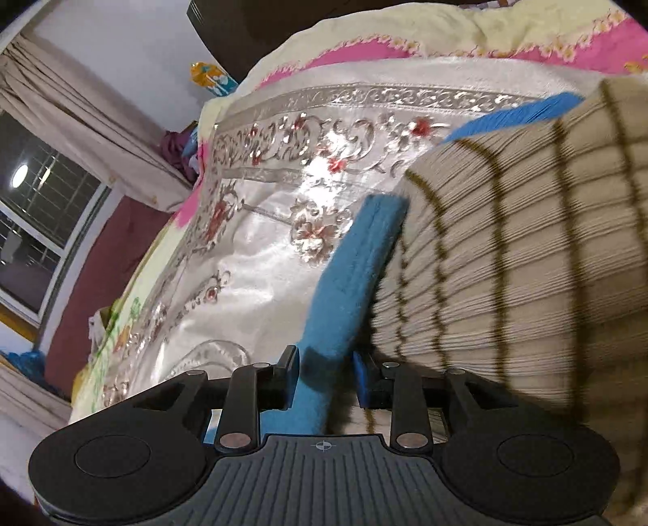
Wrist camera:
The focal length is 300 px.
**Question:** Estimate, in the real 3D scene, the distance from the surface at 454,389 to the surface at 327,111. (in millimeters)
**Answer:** Around 318 mm.

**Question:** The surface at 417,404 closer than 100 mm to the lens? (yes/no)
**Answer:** Yes.

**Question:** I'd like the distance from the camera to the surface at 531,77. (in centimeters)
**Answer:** Maybe 17.7 cm.

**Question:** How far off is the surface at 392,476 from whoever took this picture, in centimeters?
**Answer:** 4.7 cm, roughly.

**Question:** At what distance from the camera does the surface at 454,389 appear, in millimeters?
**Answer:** I'd estimate 76 mm.

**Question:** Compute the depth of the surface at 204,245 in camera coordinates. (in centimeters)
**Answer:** The depth is 50.2 cm.

